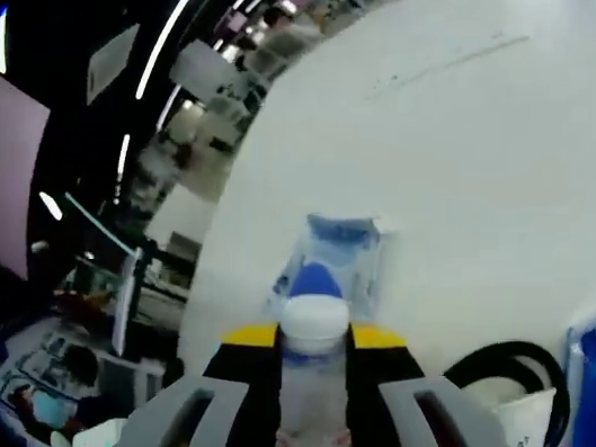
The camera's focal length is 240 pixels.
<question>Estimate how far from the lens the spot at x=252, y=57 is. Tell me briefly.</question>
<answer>Roughly 2135 mm from the viewpoint.</answer>
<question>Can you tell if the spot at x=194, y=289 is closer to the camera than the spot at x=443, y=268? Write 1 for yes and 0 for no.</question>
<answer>0</answer>
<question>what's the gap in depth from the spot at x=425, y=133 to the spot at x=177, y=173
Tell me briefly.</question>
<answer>4420 mm, approximately.</answer>
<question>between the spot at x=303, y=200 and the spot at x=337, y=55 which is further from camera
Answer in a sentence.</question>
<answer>The farther one is the spot at x=337, y=55.</answer>
